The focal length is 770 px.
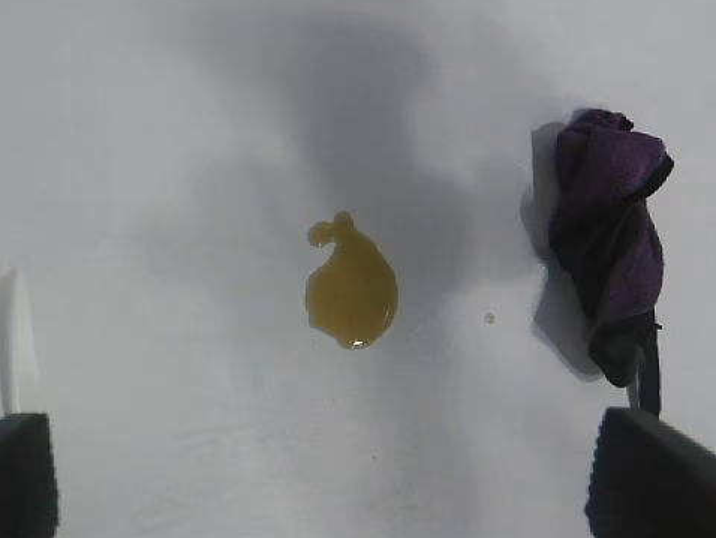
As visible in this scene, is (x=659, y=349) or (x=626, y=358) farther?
(x=659, y=349)

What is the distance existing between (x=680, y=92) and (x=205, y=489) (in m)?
0.320

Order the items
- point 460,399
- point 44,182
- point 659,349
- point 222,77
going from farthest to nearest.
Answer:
point 659,349 > point 460,399 > point 222,77 > point 44,182

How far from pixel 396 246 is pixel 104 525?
166 millimetres

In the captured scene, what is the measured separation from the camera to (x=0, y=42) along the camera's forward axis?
0.884ft

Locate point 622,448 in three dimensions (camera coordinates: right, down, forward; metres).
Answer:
(0.038, 0.026, 0.114)

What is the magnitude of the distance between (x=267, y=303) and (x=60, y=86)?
114 mm

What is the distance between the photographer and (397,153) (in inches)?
13.70

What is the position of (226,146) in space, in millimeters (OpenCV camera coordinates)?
(-53, -49, 310)

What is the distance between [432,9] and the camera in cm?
35.5

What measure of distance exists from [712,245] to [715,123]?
0.067 m

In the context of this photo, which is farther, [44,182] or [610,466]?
[44,182]

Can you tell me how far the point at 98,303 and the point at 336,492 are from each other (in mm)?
131

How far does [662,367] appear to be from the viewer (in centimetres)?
42.5

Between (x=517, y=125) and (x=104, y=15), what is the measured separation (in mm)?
196

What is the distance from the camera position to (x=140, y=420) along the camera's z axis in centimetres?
29.4

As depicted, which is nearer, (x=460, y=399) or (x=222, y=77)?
(x=222, y=77)

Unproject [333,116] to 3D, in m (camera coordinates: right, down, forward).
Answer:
(-0.011, -0.065, 0.333)

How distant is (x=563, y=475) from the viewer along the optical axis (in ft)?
1.303

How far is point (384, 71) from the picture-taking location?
344 mm

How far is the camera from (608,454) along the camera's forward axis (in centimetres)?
11.9

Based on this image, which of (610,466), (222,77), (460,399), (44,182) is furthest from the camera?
(460,399)

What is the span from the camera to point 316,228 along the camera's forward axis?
1.081ft
